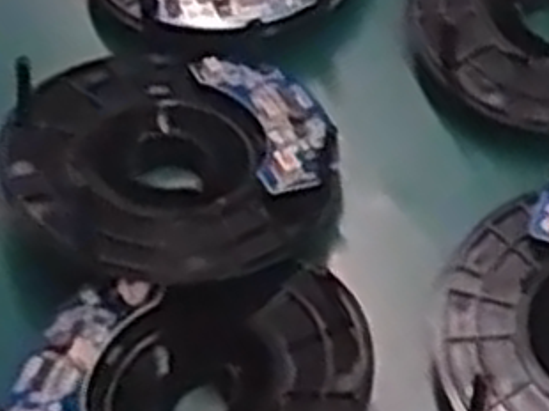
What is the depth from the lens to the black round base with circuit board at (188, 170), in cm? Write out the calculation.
Edge pixels: (0, 170), (337, 170)
Real size parallel to the image plane ≈ 10.6 cm
Apparent size = 337 - 0 = 337 px
Focal length ≈ 1280 px
Depth = focal length * real size / apparent size = 1280 * 10.6 / 337 = 40.3 cm
